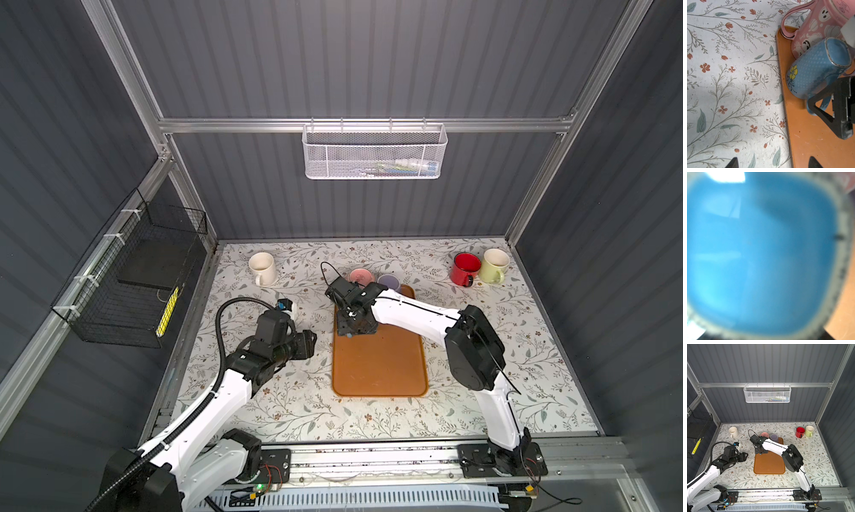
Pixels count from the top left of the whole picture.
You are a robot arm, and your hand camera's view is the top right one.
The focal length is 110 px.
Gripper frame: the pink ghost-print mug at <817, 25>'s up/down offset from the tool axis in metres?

Up by 0.108 m.

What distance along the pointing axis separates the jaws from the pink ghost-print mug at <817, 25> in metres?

About 0.169 m.

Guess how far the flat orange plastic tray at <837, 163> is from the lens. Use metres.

About 0.240 m.

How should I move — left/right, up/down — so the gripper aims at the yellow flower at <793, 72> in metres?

Right by 0.042 m, up by 0.035 m.

